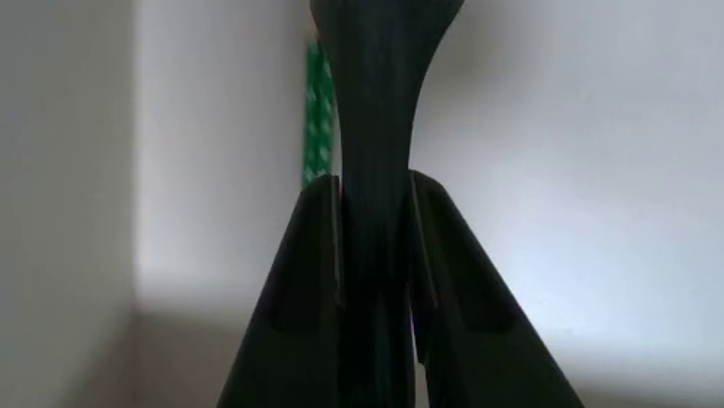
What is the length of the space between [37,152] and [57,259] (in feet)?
0.156

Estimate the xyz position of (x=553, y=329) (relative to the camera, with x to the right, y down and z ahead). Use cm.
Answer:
(9.3, 6.1, 23.8)

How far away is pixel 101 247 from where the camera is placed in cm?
22.4

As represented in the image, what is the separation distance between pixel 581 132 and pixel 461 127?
5.2 centimetres

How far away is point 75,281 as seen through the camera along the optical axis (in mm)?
209

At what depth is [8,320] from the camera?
177 mm

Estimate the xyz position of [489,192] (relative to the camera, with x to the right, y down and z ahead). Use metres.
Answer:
(0.059, -0.006, 0.226)

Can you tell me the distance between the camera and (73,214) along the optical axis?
20.3 cm

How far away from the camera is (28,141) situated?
0.174 metres

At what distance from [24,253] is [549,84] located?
229 millimetres

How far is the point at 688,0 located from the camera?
19.9 centimetres

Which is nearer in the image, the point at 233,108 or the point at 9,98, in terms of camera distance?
the point at 9,98

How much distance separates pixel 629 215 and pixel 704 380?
0.299 ft

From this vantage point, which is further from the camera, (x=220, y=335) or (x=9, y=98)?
(x=220, y=335)

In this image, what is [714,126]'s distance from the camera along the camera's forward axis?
20.9 cm

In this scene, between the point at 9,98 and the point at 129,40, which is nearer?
the point at 9,98

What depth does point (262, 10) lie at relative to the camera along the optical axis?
0.218 meters

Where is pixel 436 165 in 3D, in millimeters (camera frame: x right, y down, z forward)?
(34, -18, 225)

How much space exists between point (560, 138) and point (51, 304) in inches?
9.21

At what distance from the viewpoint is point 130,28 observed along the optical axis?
0.736 feet

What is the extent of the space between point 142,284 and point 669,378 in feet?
0.896
